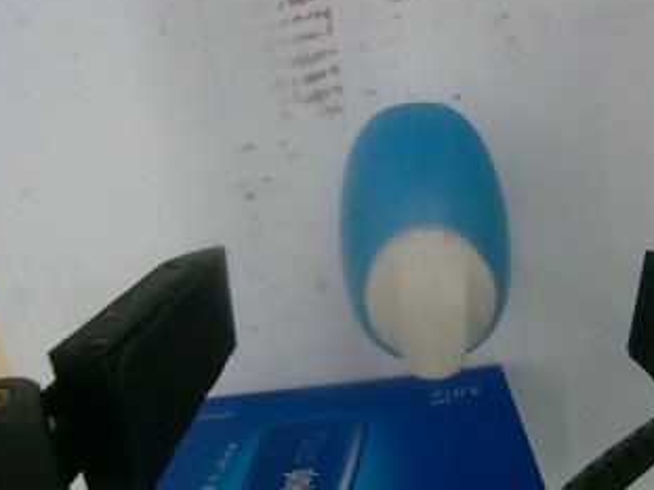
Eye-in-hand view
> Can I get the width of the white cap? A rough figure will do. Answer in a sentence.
The breadth of the white cap is about 3 cm.
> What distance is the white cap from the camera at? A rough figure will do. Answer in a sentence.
The camera sees the white cap at a depth of 11 cm.
